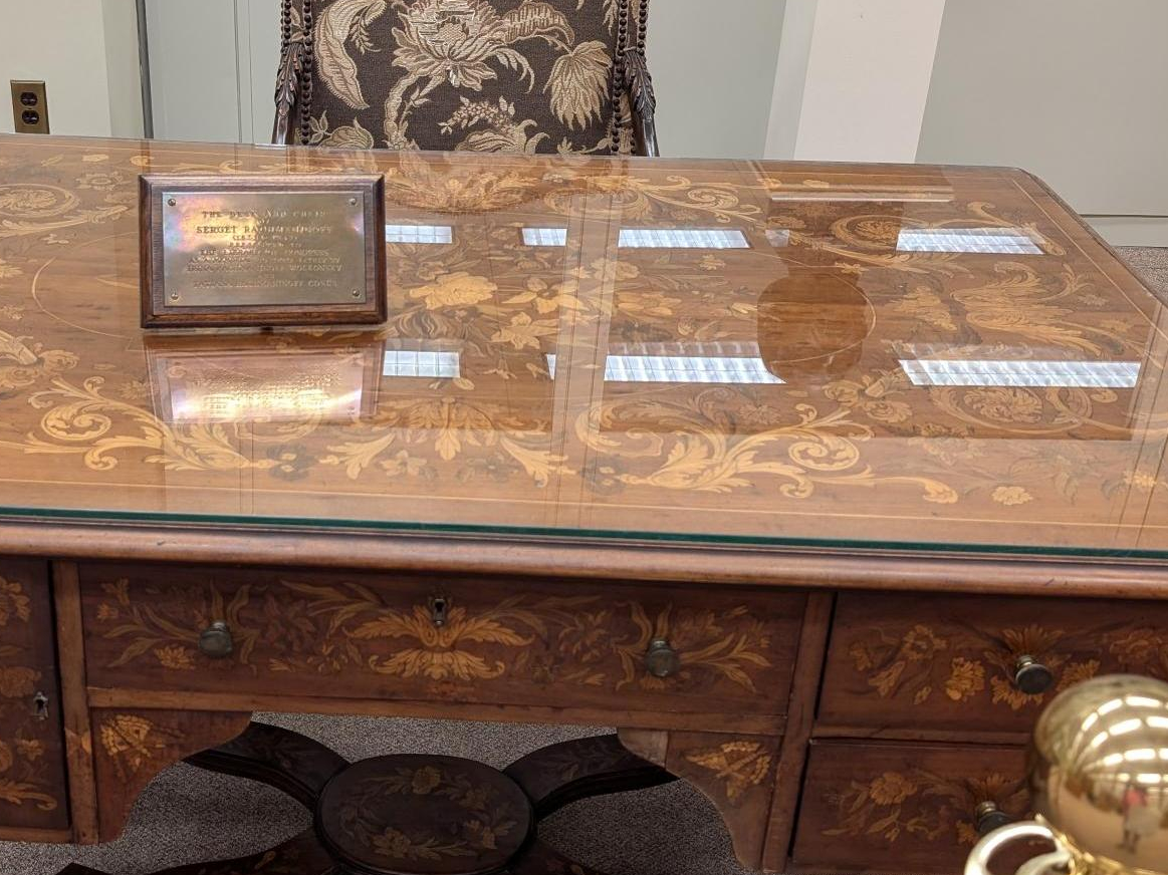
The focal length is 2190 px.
[INFO] the desk drawer near (444, 641) length estimate: 0.7 m
